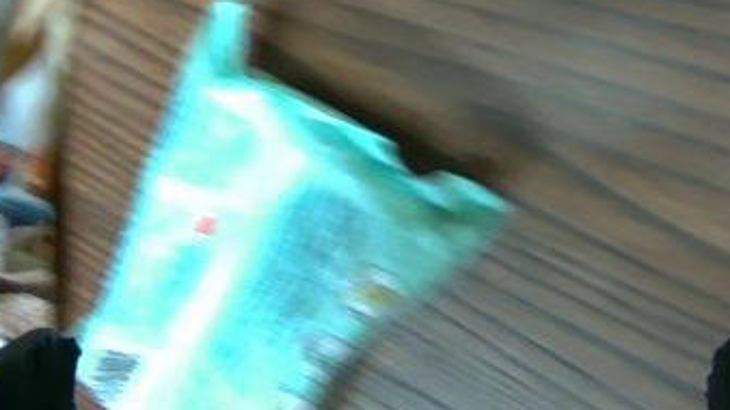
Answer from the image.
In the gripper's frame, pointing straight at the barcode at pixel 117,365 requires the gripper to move down.
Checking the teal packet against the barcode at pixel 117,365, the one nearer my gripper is the teal packet.
